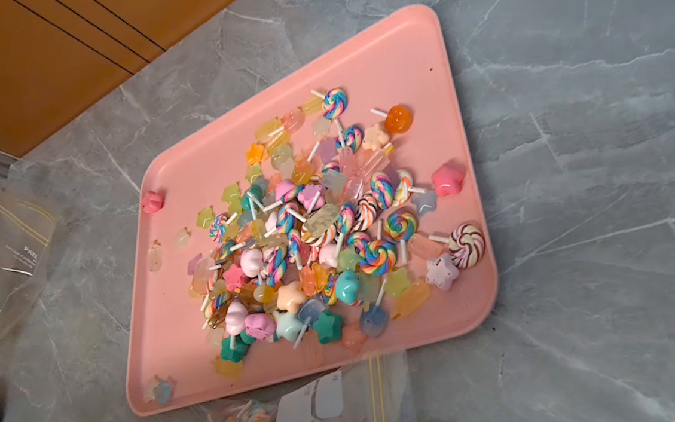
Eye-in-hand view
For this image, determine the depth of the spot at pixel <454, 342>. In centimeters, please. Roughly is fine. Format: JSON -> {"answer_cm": 26}
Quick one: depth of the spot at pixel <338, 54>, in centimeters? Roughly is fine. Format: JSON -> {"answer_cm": 41}
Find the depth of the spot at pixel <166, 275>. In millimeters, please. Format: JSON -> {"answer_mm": 469}
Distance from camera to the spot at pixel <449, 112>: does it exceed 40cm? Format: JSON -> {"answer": false}
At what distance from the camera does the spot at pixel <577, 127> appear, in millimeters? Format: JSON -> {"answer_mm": 254}
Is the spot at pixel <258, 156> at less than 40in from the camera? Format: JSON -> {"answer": true}
